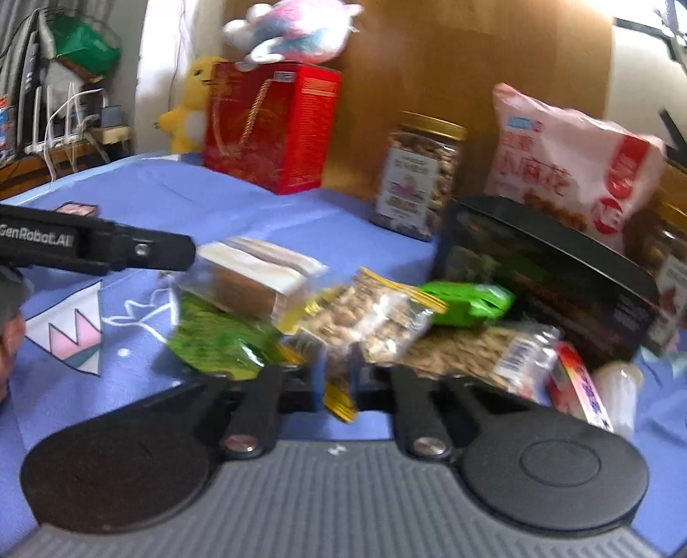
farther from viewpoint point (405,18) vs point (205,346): Point (405,18).
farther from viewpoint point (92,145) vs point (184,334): Point (92,145).
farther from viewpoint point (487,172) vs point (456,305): Point (487,172).
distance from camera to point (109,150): 61 centimeters.
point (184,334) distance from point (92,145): 76 centimeters.
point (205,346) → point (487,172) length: 41 centimeters.
